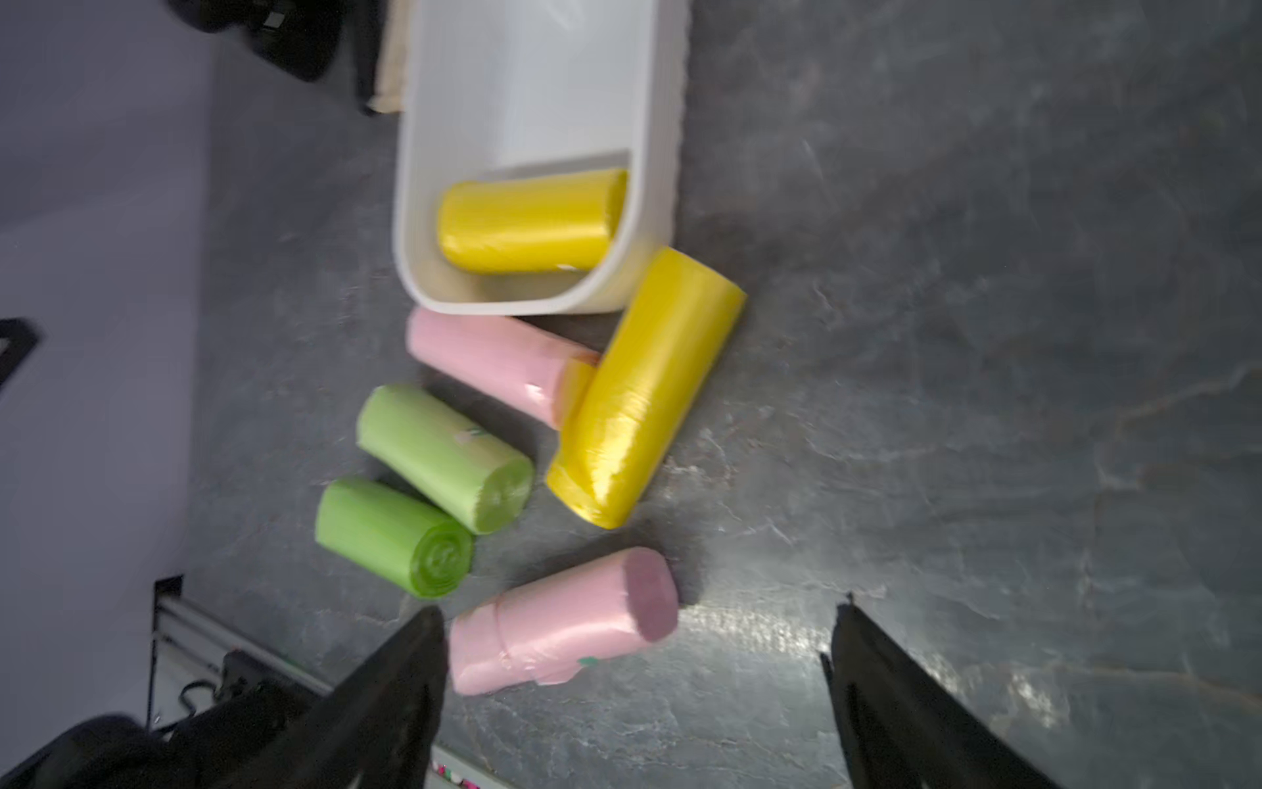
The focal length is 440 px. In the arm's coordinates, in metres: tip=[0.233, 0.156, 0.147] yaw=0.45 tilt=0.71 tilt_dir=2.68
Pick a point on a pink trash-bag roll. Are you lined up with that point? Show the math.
Pink trash-bag roll: at (602, 609)
Going straight down, the gripper lands at: (766, 516)
Offset right in the picture ≈ -0.066 m
Offset up in the picture ≈ -0.038 m
Picture right, in the arm's axes = (cos(yaw), sin(yaw)) = (cos(0.45), sin(0.45)) = (0.900, 0.435)
Picture up, in the arm's axes = (-sin(yaw), cos(yaw)) = (-0.435, 0.900)
Move = offset right · picture right + offset up · picture up = -0.066 · (0.900, 0.435) + (-0.038) · (-0.435, 0.900) = (-0.043, -0.063) m
Target = tip + move = (0.233, 0.156) + (-0.043, -0.063) = (0.190, 0.093) m
Length of the move = √((-0.043)² + (-0.063)²) = 0.076 m
Lined up (within 0.02 m)? 0.076 ≥ 0.02, so no
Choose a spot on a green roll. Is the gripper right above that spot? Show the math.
Green roll: at (462, 467)
Going straight down, the gripper lands at: (766, 516)
Offset right in the picture ≈ -0.165 m
Offset up in the picture ≈ 0.019 m
Picture right, in the arm's axes = (cos(yaw), sin(yaw)) = (cos(0.45), sin(0.45)) = (0.900, 0.435)
Picture up, in the arm's axes = (-sin(yaw), cos(yaw)) = (-0.435, 0.900)
Move = offset right · picture right + offset up · picture up = -0.165 · (0.900, 0.435) + 0.019 · (-0.435, 0.900) = (-0.157, -0.055) m
Target = tip + move = (0.233, 0.156) + (-0.157, -0.055) = (0.076, 0.101) m
Length of the move = √((-0.157)² + (-0.055)²) = 0.166 m
Lined up (within 0.02 m)? 0.166 ≥ 0.02, so no
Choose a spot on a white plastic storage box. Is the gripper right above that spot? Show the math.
White plastic storage box: at (545, 86)
Going straight down, the gripper lands at: (766, 516)
Offset right in the picture ≈ -0.139 m
Offset up in the picture ≈ 0.253 m
Picture right, in the arm's axes = (cos(yaw), sin(yaw)) = (cos(0.45), sin(0.45)) = (0.900, 0.435)
Picture up, in the arm's axes = (-sin(yaw), cos(yaw)) = (-0.435, 0.900)
Move = offset right · picture right + offset up · picture up = -0.139 · (0.900, 0.435) + 0.253 · (-0.435, 0.900) = (-0.235, 0.167) m
Target = tip + move = (0.233, 0.156) + (-0.235, 0.167) = (-0.002, 0.323) m
Length of the move = √((-0.235)² + 0.167²) = 0.288 m
Lined up (within 0.02 m)? 0.288 ≥ 0.02, so no
